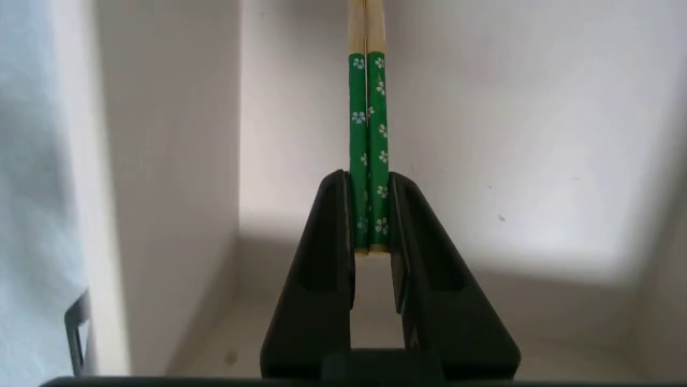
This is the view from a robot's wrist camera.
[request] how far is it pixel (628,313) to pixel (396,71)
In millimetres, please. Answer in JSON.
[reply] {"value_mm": 246}
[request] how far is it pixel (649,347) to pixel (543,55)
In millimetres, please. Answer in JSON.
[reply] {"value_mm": 219}
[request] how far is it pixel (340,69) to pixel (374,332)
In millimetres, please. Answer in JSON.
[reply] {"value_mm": 171}
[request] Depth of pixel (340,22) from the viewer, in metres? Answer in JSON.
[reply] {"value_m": 0.209}
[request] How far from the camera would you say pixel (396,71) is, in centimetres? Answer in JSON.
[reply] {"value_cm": 21.2}
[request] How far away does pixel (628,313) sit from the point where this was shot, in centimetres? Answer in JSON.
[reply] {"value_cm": 25.7}
